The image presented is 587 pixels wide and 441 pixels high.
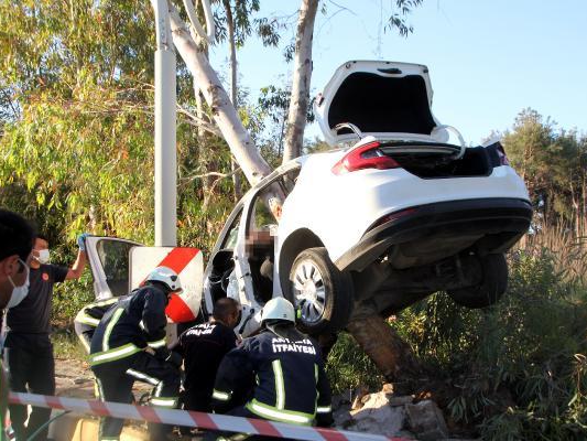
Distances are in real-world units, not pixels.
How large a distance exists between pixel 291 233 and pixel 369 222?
953 millimetres

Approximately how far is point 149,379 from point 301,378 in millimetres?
1707

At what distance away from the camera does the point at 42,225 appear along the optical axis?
1671 centimetres

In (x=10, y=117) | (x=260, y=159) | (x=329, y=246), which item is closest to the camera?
(x=329, y=246)

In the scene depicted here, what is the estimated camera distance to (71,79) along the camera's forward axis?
1432 centimetres

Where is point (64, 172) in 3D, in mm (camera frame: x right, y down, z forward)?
(-3934, -823, 11390)

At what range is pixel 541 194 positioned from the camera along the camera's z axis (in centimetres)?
2493

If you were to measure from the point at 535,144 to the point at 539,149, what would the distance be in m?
0.30

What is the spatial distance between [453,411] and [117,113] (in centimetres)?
732

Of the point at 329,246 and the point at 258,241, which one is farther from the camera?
the point at 258,241

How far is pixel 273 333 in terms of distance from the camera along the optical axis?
4320 millimetres

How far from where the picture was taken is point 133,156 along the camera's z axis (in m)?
10.7

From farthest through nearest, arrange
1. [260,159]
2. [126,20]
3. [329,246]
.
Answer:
[126,20] → [260,159] → [329,246]

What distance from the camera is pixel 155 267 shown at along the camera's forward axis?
610 cm

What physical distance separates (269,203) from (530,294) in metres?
2.65

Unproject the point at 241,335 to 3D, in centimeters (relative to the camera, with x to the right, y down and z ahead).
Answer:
(-46, 103, 595)

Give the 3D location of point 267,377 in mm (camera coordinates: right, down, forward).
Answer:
(-166, 985, 4167)

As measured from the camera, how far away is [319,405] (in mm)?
4548

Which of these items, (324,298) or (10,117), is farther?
(10,117)

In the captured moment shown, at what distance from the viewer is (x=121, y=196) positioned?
1088cm

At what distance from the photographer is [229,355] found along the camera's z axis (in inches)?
172

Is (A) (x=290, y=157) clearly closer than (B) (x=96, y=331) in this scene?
No

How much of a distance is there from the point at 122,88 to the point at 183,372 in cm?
707
